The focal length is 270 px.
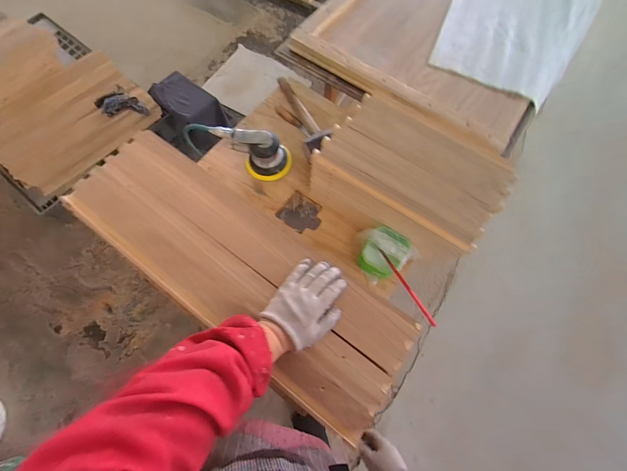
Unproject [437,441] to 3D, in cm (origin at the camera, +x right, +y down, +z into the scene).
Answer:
(55.2, 91.9, 119.4)

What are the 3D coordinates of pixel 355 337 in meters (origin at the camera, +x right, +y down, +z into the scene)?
(0.070, 0.171, 0.449)

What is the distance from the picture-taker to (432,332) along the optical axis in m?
1.347

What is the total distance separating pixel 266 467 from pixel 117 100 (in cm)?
171.0

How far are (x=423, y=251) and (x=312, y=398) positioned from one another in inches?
13.84

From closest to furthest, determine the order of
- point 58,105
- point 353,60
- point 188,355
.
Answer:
point 188,355, point 353,60, point 58,105

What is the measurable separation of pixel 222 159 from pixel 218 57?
6.412 ft

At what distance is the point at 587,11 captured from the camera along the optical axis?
44.19 inches

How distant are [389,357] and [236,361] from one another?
25.6cm

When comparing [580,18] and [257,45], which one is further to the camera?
[257,45]

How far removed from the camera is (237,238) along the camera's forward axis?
19.68 inches

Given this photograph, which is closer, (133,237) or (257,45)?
(133,237)

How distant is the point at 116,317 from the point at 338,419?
1436mm

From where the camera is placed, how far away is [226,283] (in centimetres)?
46.8

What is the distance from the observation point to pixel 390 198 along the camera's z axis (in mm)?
522

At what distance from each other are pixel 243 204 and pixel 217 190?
64 mm

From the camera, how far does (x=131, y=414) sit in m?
0.215

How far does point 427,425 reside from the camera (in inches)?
47.93

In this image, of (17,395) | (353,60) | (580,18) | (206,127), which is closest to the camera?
(206,127)

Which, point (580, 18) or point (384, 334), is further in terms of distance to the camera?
point (580, 18)

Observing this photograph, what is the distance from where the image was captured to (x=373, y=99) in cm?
60.0

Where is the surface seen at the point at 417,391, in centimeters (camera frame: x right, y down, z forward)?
(48.2, 72.4, 124.3)

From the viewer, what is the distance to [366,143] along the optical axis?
1.903 ft
